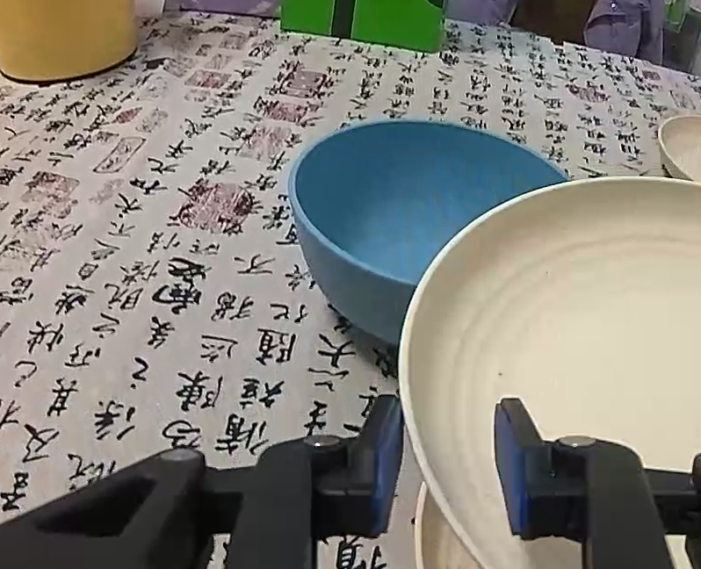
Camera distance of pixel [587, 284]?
215 millimetres
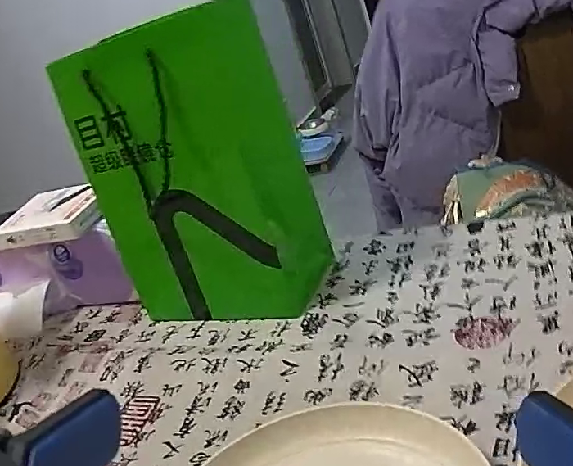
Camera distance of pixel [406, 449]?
352 millimetres
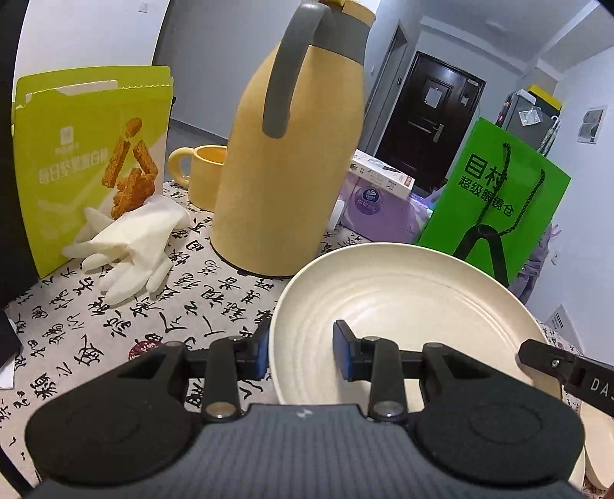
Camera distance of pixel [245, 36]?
2383 millimetres
